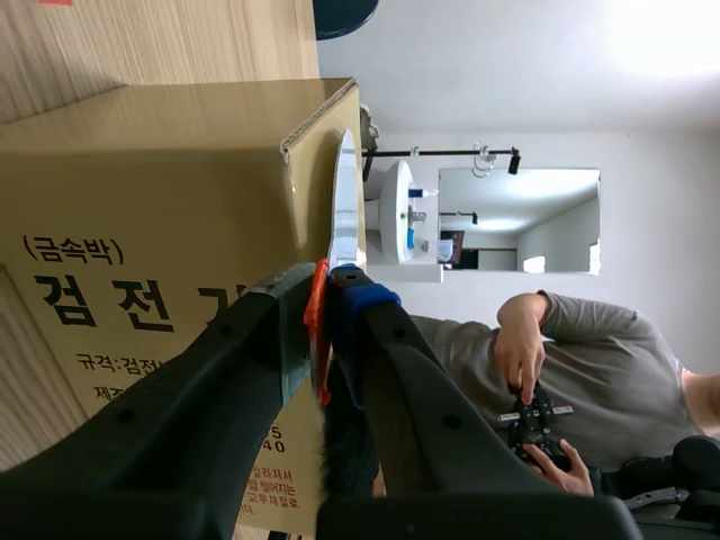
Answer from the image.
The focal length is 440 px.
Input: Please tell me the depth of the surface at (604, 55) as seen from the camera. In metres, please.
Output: Around 1.659 metres
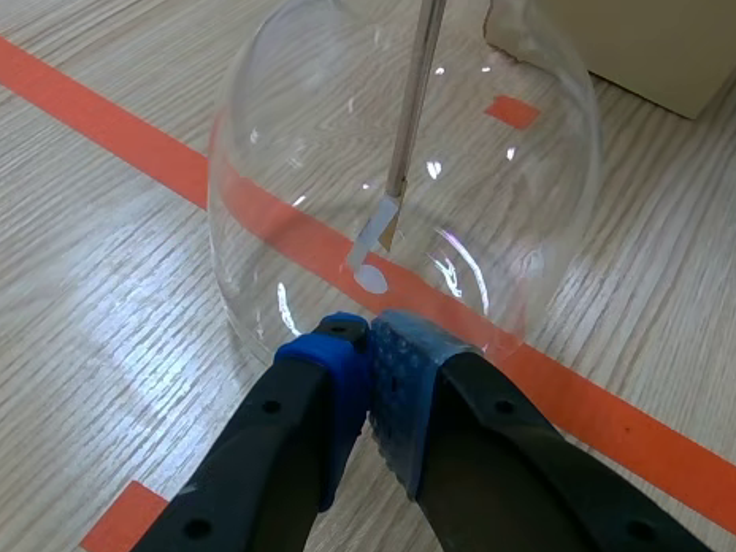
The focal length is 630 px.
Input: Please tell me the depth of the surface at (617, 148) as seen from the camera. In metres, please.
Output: Around 0.261 metres
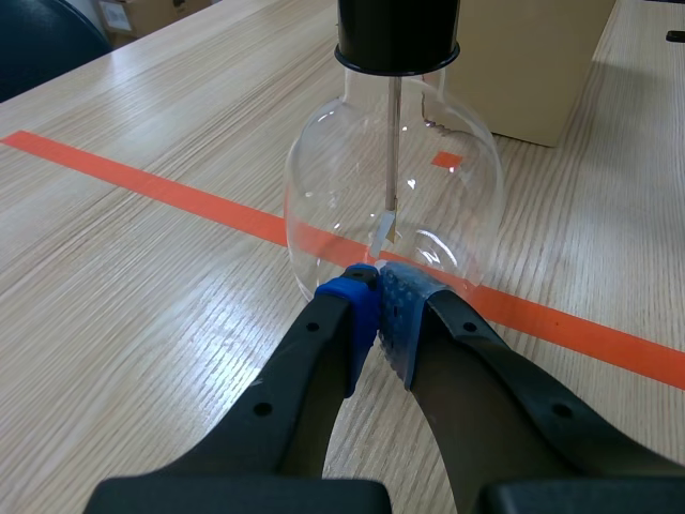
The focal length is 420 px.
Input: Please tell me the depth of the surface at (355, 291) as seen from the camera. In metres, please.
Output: Around 0.121 metres
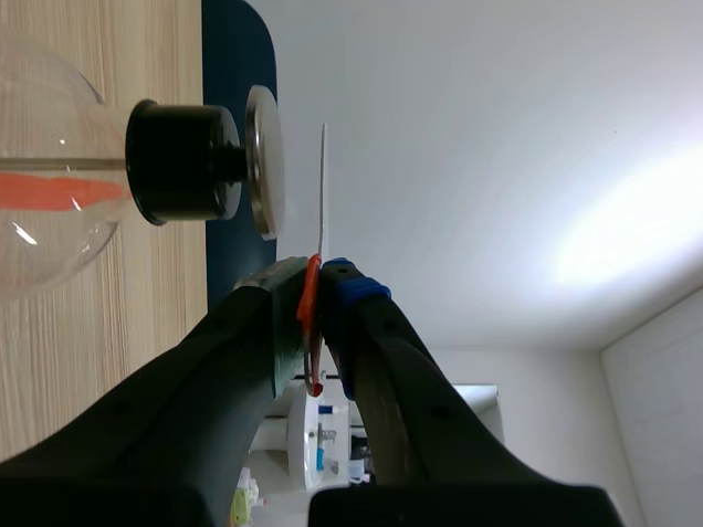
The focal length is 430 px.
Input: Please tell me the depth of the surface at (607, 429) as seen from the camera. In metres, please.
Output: Around 2.334 metres
